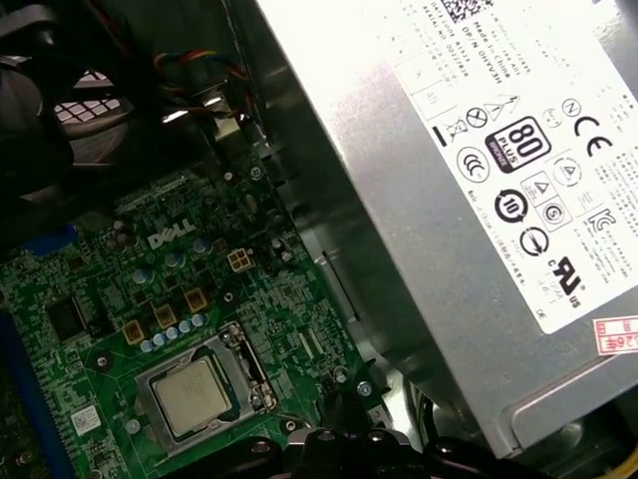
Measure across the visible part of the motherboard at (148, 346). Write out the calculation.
Real size ~ 16.2 cm
Opposite edges: (42, 397), (315, 267)
Apparent size = sqrt((315 - 42)**2 + (397 - 267)**2) = 302 px
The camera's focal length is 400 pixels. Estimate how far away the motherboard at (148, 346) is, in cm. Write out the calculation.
Depth = focal length * real size / apparent size = 400 * 16.2 / 302 = 21.5 cm
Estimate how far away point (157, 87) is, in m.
0.16
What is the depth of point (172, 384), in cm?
20.5
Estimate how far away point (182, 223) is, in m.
0.22
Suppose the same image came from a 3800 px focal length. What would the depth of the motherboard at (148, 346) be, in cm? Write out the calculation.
Depth = focal length * real size / apparent size = 3800 * 16.2 / 302 = 203.8 cm
